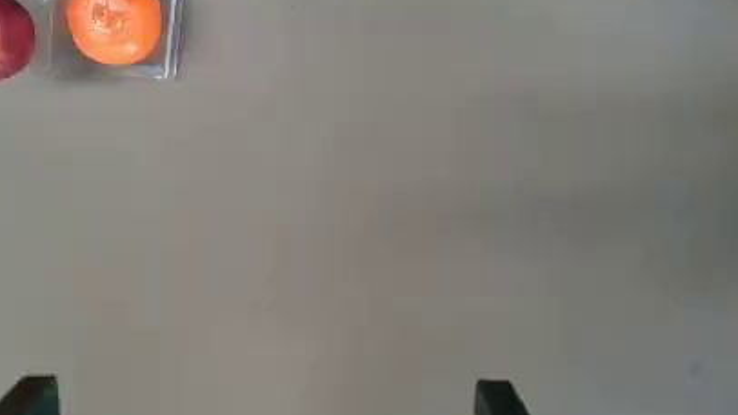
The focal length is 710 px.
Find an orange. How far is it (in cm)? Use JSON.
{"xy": [113, 10], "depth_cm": 55.6}
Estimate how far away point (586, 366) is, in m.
0.673
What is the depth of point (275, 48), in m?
0.633
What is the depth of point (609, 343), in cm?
66.8
